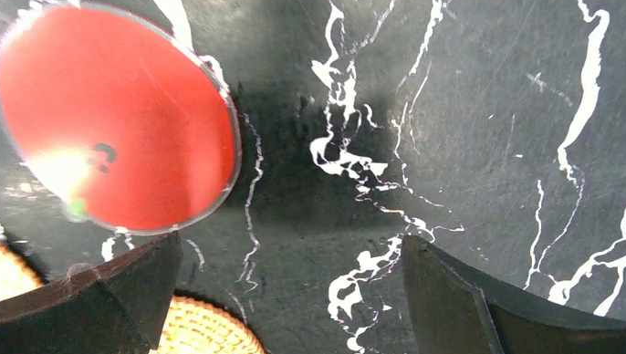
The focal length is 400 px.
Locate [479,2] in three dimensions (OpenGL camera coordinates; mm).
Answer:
(55, 58, -133)

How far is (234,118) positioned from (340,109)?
0.127ft

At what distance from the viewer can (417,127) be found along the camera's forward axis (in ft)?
0.495

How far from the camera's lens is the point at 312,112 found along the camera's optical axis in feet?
0.481

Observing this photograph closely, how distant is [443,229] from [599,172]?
6.7cm

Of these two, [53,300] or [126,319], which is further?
[126,319]

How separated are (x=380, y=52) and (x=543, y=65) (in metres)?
0.059

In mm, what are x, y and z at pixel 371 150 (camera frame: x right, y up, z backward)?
(23, 10, -154)

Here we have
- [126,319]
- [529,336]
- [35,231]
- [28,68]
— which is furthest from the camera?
[35,231]

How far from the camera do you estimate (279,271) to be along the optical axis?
0.177m

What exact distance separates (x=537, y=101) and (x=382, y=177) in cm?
6.3

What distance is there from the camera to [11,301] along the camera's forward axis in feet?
0.271

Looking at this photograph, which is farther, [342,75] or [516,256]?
[516,256]

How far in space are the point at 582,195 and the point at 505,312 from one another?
12.4 cm

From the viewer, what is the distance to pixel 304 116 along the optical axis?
0.147m

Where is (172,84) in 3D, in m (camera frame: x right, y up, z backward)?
(-0.049, 0.032, -0.139)

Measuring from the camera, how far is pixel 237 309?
186 mm

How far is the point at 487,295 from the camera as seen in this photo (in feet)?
0.281

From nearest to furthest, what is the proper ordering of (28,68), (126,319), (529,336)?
(529,336)
(126,319)
(28,68)

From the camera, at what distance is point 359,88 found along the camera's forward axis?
0.471 ft

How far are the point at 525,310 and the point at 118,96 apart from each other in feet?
0.452

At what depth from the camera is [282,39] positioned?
13.5 centimetres

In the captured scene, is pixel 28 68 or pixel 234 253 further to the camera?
pixel 234 253
